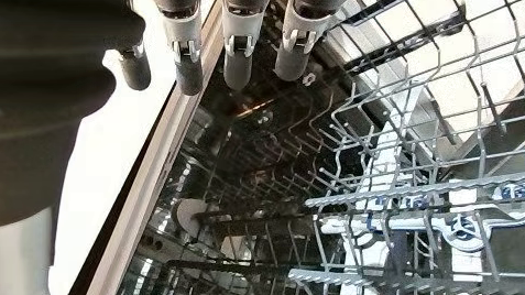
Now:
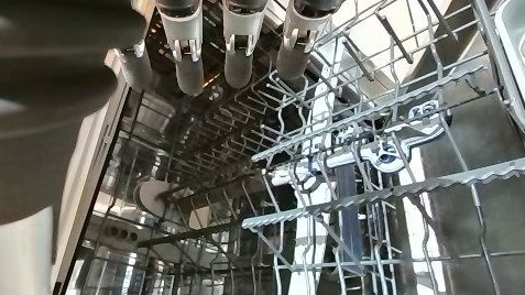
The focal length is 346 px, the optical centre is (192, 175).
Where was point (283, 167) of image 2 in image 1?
[337, 217]
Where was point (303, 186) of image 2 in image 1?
[356, 241]
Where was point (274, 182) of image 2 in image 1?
[324, 229]
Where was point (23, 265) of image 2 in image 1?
on the gripper
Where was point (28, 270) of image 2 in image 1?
on the gripper
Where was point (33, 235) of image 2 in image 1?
on the gripper
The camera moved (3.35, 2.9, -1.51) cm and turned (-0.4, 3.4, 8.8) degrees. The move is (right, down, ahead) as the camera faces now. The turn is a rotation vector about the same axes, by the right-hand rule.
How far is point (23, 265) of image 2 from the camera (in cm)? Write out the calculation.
In image 1: it moves with the camera, so can't triangulate
Estimated depth ≈ 6.8 cm
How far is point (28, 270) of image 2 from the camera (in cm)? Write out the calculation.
In image 1: it moves with the camera, so can't triangulate
Estimated depth ≈ 6.9 cm
